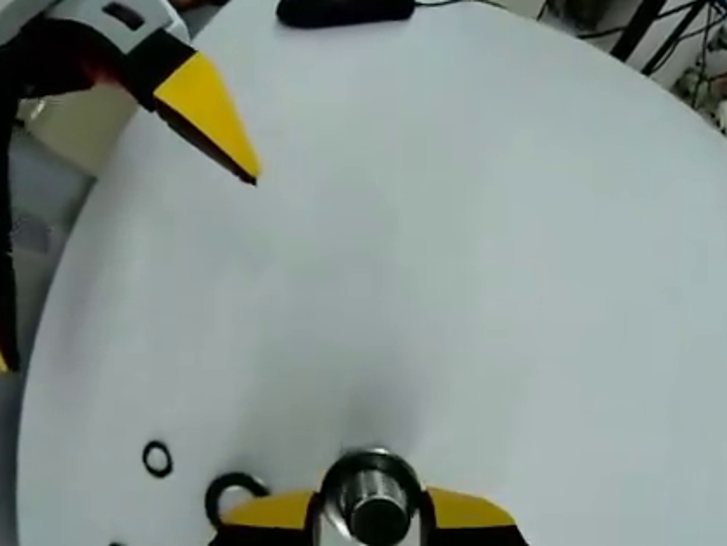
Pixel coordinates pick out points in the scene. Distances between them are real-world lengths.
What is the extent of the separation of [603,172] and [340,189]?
0.592 ft

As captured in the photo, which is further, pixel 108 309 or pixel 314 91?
pixel 314 91

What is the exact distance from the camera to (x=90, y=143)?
20.9cm

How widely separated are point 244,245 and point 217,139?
0.287ft

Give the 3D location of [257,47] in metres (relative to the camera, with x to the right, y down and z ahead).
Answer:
(-0.079, -0.179, 0.240)

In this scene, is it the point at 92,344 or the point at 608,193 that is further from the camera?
the point at 608,193

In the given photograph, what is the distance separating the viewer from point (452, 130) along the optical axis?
211 millimetres

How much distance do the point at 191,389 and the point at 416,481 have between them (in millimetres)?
112

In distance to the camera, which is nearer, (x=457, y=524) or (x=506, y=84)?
(x=457, y=524)

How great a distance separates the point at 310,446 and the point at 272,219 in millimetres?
114

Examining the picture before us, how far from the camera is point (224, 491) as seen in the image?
0.457 feet

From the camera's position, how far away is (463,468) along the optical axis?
0.15 meters

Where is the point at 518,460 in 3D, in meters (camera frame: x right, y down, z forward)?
(0.076, 0.087, 0.149)

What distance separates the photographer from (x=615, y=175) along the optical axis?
210 millimetres

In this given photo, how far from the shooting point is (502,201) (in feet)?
0.64

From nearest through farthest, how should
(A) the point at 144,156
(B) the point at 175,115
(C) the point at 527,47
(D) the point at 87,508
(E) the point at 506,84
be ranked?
(B) the point at 175,115
(D) the point at 87,508
(A) the point at 144,156
(E) the point at 506,84
(C) the point at 527,47

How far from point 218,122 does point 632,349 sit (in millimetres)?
228

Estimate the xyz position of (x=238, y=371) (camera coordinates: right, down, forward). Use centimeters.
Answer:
(-5.9, 4.5, 15.9)

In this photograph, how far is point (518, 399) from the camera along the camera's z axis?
0.16 m

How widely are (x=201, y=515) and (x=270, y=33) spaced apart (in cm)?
33.0

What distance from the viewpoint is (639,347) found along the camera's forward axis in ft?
0.56

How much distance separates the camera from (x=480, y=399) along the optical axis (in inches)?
6.24

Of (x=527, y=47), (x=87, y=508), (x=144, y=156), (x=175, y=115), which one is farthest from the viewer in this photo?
(x=527, y=47)
